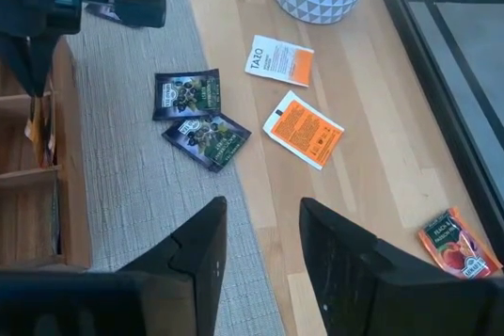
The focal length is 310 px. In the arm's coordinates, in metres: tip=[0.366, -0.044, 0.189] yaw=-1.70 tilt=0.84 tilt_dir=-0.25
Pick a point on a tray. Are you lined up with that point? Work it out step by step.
Tray: pixel (5, 176)
Where the gripper would land if lowered vertically: (218, 281)
Offset right in the image ≈ -0.180 m
Offset up in the image ≈ 0.071 m
Image right, in the arm's axes = (cos(yaw), sin(yaw)) = (cos(-1.70), sin(-1.70)) = (-0.129, -0.992)
Image up, in the arm's axes = (-sin(yaw), cos(yaw)) = (0.992, -0.129)
Move = offset right × image right + offset up × image up = -0.180 × (-0.129, -0.992) + 0.071 × (0.992, -0.129) = (0.094, 0.169) m
New position = tip + move = (0.366, -0.044) + (0.094, 0.169) = (0.460, 0.125) m
Distance to move = √(0.094² + 0.169²) = 0.193 m
Lined up (within 0.02 m)? 0.193 ≥ 0.02, so no
